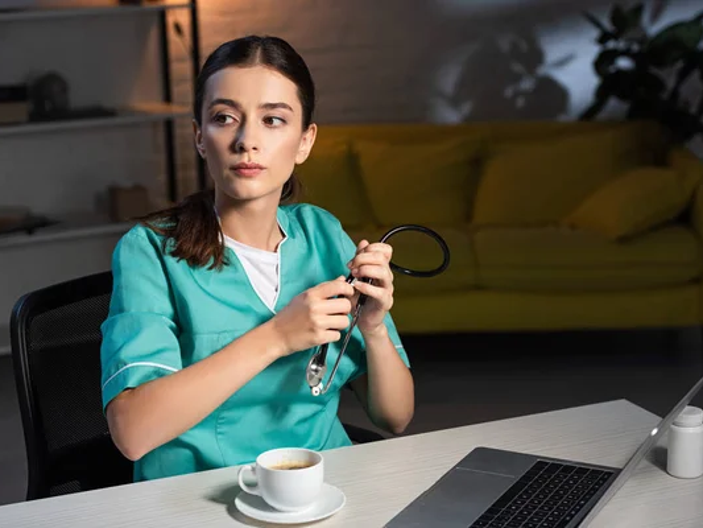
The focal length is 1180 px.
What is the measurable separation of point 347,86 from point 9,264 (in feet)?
5.31

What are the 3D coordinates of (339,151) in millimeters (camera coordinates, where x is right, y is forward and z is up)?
(-46, 4535, 435)

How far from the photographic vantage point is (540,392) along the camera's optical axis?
3951mm

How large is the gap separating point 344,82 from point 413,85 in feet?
1.05

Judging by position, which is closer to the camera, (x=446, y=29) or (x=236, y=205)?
(x=236, y=205)

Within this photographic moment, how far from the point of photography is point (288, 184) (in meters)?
1.89

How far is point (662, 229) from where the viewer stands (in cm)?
415

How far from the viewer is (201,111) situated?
1.71 m

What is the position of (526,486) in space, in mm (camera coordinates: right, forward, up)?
(216, 1449, -273)

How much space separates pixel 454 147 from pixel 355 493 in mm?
3214

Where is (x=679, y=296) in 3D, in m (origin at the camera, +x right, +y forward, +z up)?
(1.14, 4.11, -0.11)

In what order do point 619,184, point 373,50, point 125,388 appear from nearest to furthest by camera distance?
point 125,388 < point 619,184 < point 373,50

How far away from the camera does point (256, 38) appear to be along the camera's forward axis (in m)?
1.70

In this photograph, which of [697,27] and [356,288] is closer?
[356,288]

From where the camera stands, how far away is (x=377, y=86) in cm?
517

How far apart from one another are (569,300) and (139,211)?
1730 millimetres

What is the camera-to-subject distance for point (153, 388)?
1532 mm

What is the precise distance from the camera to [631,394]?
3.88 m

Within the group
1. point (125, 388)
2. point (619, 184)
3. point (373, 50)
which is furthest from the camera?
point (373, 50)

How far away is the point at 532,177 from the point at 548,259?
1.65 feet

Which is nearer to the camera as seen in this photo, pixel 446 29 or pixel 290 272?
pixel 290 272

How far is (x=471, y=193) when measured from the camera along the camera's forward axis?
4.62 m

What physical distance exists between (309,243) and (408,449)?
385 mm
